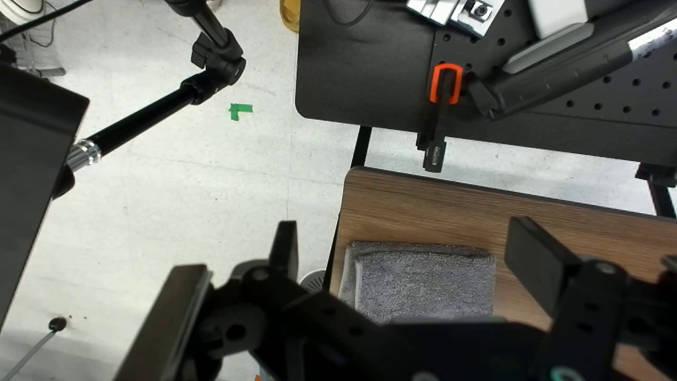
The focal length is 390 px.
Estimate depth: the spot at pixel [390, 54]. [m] 0.408 meters
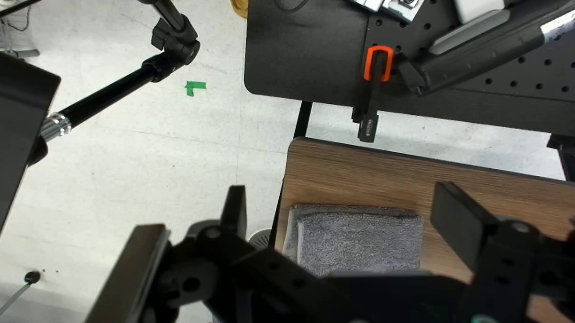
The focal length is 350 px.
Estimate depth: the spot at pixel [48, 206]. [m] 1.557 meters
